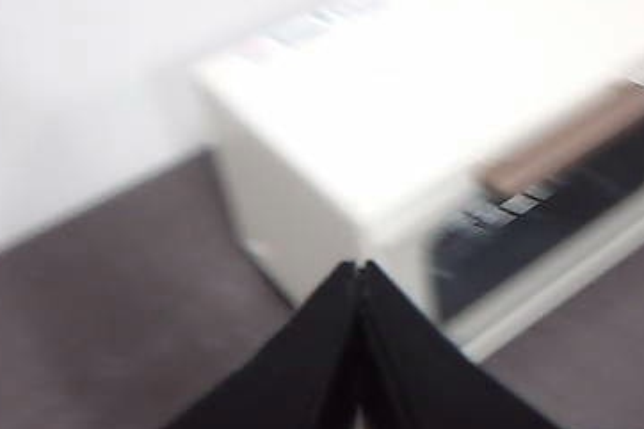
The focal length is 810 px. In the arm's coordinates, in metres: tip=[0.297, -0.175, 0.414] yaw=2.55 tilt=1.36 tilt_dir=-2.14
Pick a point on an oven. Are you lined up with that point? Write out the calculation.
Oven: pixel (362, 72)
Where the gripper would land if lowered vertically: below the image
Error right in the image: about -0.017 m
Error up in the image: about 0.382 m
Image right, in the arm's axes = (cos(yaw), sin(yaw)) = (cos(2.55), sin(2.55)) = (-0.830, 0.558)
Image up, in the arm's axes = (-sin(yaw), cos(yaw)) = (-0.558, -0.830)
Move = error right * image right + error up * image up = -0.017 * (-0.830, 0.558) + 0.382 * (-0.558, -0.830) = (-0.199, -0.327) m
Target = tip + move = (0.297, -0.175) + (-0.199, -0.327) = (0.098, -0.502) m
Length of the move = sqrt((-0.199)^2 + (-0.327)^2) = 0.383 m
Lined up (within 0.02 m)? 0.383 >= 0.02, so no
